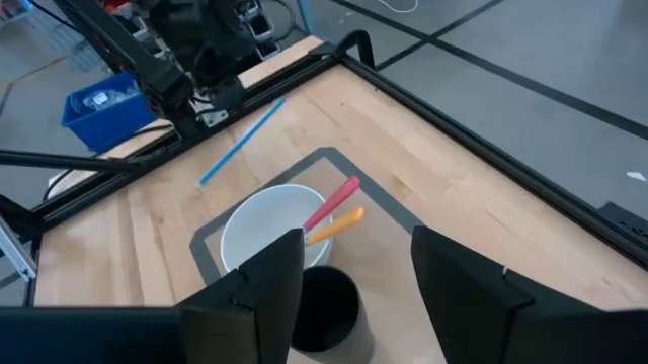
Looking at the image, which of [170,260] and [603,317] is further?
[170,260]

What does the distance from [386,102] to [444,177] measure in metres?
0.21

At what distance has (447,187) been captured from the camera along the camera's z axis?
47.3cm

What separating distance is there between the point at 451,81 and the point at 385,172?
165.4cm

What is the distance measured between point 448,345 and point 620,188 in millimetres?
1640

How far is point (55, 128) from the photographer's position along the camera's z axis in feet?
8.95

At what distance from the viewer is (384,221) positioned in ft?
1.53

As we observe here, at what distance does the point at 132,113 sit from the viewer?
1.98 m

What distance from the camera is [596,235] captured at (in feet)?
1.24

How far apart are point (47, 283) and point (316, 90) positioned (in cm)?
61.2

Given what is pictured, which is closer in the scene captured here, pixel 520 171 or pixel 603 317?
pixel 603 317

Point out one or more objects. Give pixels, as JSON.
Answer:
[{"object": "cup", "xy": [347, 327]}]

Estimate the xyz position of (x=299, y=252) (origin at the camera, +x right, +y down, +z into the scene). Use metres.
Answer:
(-0.007, 0.019, 0.091)

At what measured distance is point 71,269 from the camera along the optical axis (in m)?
0.57

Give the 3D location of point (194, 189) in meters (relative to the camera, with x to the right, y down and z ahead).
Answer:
(-0.245, 0.011, 0.615)

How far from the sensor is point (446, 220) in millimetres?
442

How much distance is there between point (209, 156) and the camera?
0.67 m
